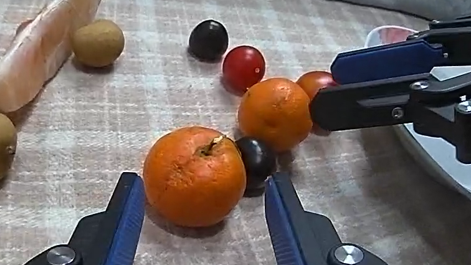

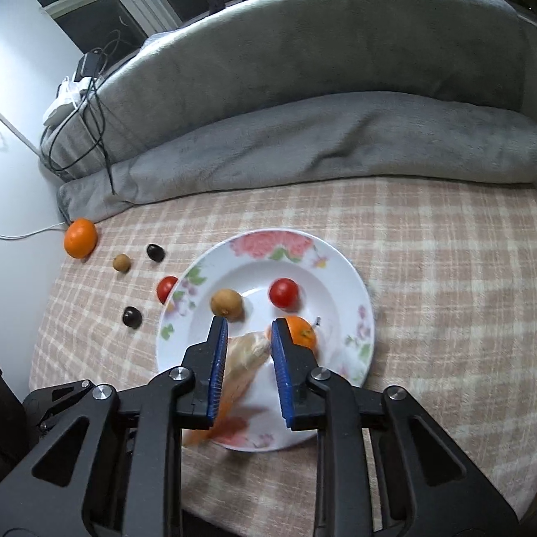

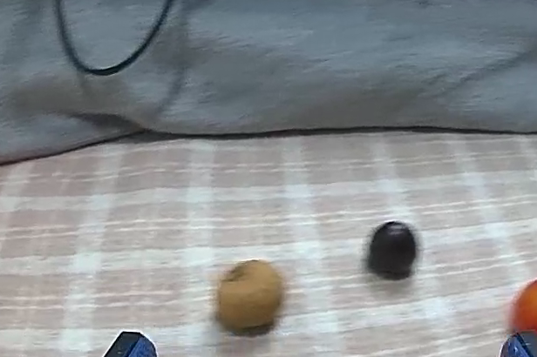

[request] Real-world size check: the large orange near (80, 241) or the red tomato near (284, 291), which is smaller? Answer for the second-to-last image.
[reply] The red tomato
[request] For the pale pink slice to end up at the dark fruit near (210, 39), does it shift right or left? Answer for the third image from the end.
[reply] Right
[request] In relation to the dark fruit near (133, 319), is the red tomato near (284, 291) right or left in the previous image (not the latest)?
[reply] Right
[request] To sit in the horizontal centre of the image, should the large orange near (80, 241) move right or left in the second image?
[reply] Right
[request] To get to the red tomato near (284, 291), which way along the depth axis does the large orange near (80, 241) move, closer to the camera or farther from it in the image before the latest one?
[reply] Closer
